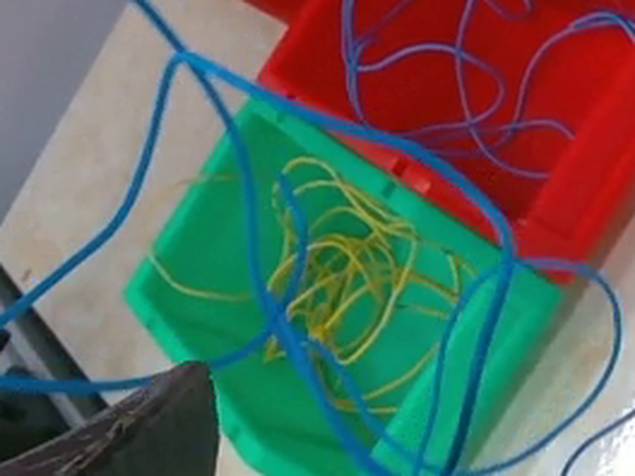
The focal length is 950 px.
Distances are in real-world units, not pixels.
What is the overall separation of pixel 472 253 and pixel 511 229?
0.056ft

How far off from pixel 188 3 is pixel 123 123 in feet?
0.329

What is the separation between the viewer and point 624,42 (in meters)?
0.400

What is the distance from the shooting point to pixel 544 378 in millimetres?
374

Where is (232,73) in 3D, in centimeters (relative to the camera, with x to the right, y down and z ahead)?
(-5.0, -9.9, 58.1)

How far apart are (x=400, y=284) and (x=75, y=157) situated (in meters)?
0.389

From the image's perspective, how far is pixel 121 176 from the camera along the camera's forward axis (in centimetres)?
68.7

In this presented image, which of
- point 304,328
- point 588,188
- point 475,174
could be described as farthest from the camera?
point 304,328

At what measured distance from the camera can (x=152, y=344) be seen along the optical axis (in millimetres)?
584

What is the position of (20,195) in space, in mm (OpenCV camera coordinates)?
(-234, -33, 794)

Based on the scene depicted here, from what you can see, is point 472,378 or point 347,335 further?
point 347,335

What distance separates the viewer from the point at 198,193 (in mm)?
457

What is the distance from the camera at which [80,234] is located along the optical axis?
27.51 inches

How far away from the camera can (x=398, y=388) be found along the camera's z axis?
1.389 feet

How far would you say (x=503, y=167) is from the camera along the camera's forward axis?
420 mm

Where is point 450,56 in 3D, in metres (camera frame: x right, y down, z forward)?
(0.068, -0.092, 0.476)

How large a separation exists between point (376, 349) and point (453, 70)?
0.479 ft

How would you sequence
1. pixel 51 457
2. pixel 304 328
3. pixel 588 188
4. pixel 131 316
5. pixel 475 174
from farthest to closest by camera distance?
pixel 131 316 → pixel 304 328 → pixel 475 174 → pixel 588 188 → pixel 51 457

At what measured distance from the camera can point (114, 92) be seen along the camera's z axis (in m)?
0.747

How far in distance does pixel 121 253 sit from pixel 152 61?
0.519 feet

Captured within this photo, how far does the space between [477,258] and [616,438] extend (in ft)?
0.282

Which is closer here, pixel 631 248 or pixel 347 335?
pixel 631 248
